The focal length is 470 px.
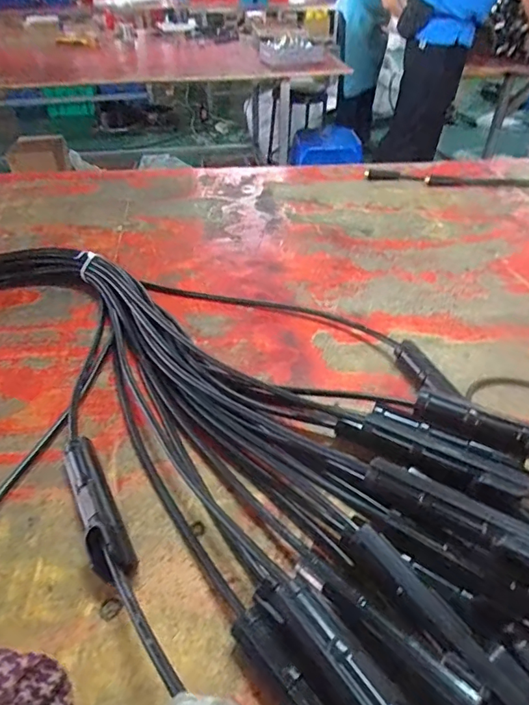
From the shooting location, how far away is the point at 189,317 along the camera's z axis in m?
0.688

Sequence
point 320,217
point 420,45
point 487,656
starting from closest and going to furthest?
point 487,656
point 320,217
point 420,45

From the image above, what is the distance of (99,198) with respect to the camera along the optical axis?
0.968m

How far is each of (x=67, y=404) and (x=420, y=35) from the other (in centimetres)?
217.4

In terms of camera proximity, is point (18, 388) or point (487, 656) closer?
point (487, 656)

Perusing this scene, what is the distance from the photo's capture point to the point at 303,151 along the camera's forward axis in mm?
2409

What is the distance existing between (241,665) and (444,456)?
251mm

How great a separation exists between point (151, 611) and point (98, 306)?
0.443 meters

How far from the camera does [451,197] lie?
1.001 m

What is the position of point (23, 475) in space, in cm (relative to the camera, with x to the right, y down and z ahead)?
(-25.0, 12.8, 49.2)

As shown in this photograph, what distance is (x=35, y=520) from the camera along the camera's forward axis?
1.502 ft

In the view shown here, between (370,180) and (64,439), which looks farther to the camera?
(370,180)

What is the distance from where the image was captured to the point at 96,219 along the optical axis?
0.908m

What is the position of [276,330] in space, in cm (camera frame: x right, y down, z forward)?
(1.7, -3.2, 67.9)

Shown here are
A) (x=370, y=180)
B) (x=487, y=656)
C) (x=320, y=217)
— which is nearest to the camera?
(x=487, y=656)

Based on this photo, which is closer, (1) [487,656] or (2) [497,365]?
(1) [487,656]

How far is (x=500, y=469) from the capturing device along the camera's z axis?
43.0 centimetres

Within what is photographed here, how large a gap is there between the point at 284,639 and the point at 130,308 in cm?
46.8

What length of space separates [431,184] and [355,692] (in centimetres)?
100.5

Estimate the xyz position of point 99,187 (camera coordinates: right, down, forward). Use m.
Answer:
(-0.351, -0.353, 1.011)

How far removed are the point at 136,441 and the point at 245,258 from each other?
0.414 metres

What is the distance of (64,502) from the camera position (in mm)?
466

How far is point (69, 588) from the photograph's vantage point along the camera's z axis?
409 millimetres
